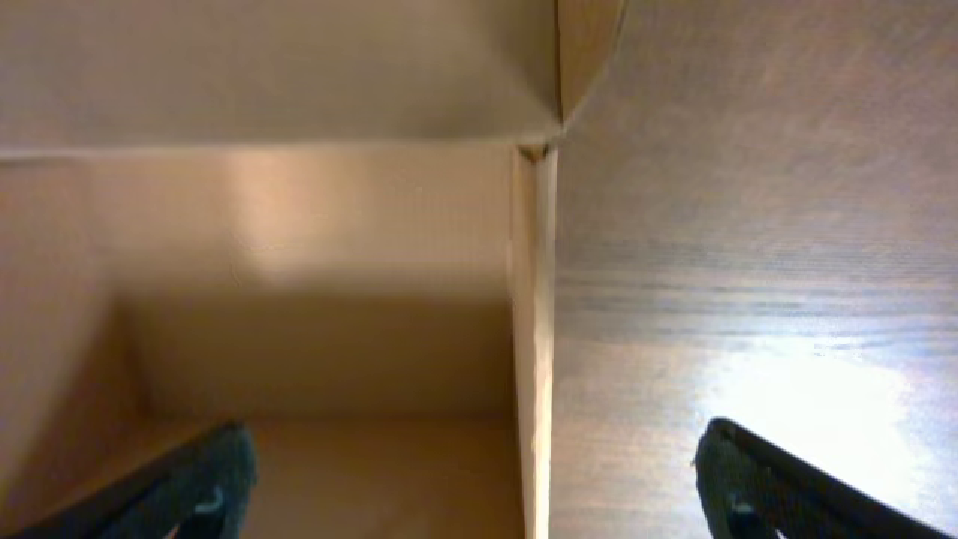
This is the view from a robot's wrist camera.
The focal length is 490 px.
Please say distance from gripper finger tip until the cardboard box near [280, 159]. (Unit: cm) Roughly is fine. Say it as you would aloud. Sixteen centimetres.
